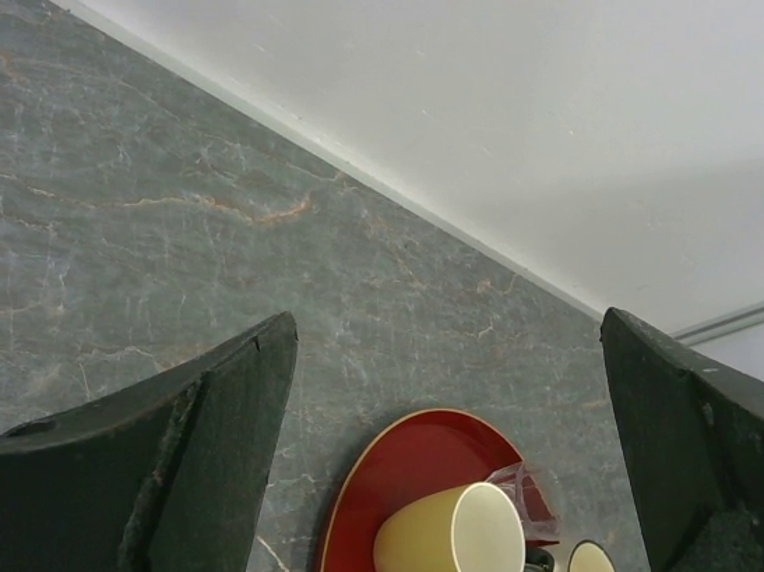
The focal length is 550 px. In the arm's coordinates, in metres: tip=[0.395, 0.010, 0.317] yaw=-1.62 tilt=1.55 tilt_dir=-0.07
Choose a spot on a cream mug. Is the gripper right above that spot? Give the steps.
Cream mug: pixel (457, 539)
Where the gripper would land: (94, 517)
Offset right in the image: about 0.207 m
Offset up in the image: about 0.002 m
Image right, in the arm's axes = (cos(yaw), sin(yaw)) = (cos(-1.62), sin(-1.62)) = (-0.049, -0.999)
Image up, in the arm's axes = (-sin(yaw), cos(yaw)) = (0.999, -0.049)
Move = offset right * image right + offset up * image up = 0.207 * (-0.049, -0.999) + 0.002 * (0.999, -0.049) = (-0.008, -0.207) m
Target = tip + move = (0.395, 0.010) + (-0.008, -0.207) = (0.387, -0.197) m
Length of the move = sqrt((-0.008)^2 + (-0.207)^2) = 0.207 m
Lined up (within 0.02 m)? 0.207 >= 0.02, so no
